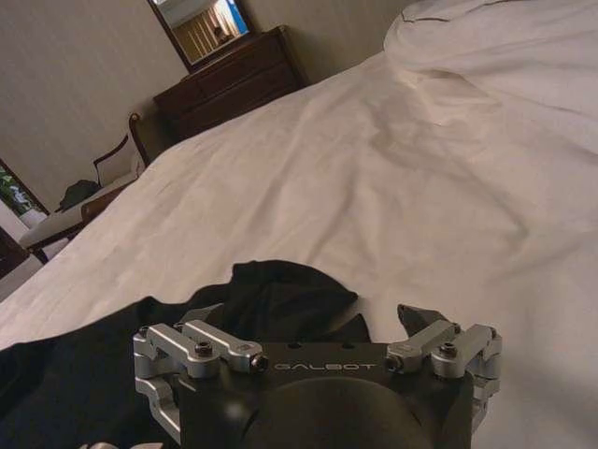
the point at 244,181 depth from viewpoint (centimetres) = 69
Distance (the point at 255,157, the point at 35,140) (centimetres) = 371
the point at 255,157 camera distance (centimetres) = 80
lens-to-point at 35,140 distance (centimetres) = 352
the point at 593,195 depth from viewpoint (centimetres) = 28
viewer distance to the point at 179,61 (centimetres) = 312
